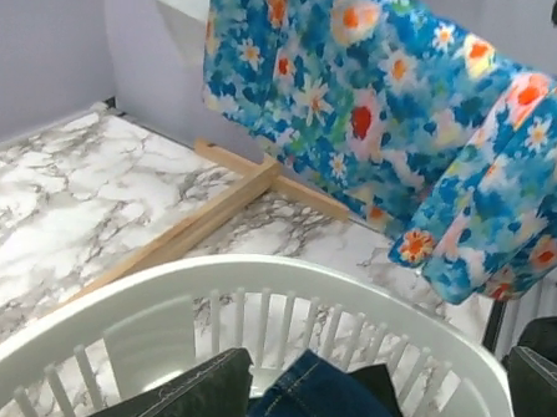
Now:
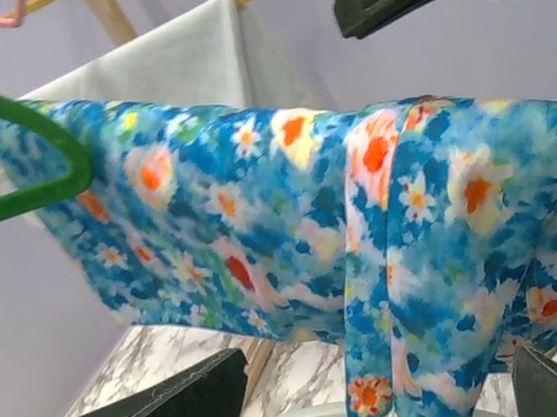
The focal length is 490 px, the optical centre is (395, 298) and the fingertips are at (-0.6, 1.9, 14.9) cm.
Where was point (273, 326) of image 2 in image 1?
[350, 174]
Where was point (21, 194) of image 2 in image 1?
out of view
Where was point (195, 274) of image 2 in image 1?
[315, 104]
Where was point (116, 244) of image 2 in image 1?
[263, 47]
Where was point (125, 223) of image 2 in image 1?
[293, 36]
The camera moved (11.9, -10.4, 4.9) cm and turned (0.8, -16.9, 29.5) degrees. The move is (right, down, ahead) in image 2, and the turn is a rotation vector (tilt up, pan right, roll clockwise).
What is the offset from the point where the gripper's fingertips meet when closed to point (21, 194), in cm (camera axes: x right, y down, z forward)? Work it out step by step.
Match in image 1: out of view, so can't triangulate
Depth ≈ 26.3 cm
Right of the camera ≈ -20.4 cm
Down from the camera ≈ -5.7 cm
From the fingertips = (right, down, depth) - fingertips = (-20.4, -5.7, 26.3) - (-0.6, 1.9, 14.9) = (-19.8, -7.6, 11.4) cm
If I closed now, would that point be between the fingertips? no
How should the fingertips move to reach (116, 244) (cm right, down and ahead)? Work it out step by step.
Match in image 1: (263, 47)
Lens distortion: small
Corrected for the turn = (263, 47) rotated by (-0.8, 16.9, -29.5) degrees = (309, 127)
Shift in x = 309 - 116 = 193 px
Pixels from centre = 309 - 395 = -86 px
Depth = (focal length · move right - pixels from centre · move ahead) / shift = (490 · 11.9 - (-86) · 4.9) / 193 = (5831 - (-421.4)) / 193 = 6252.4 / 193 = 32.4 cm
Right of the camera ≈ -18.7 cm
Down from the camera ≈ -3.6 cm
From the fingertips = (right, down, depth) - fingertips = (-18.7, -3.6, 32.4) - (-0.6, 1.9, 14.9) = (-18.1, -5.5, 17.5) cm
If I closed now, would that point be between the fingertips? no
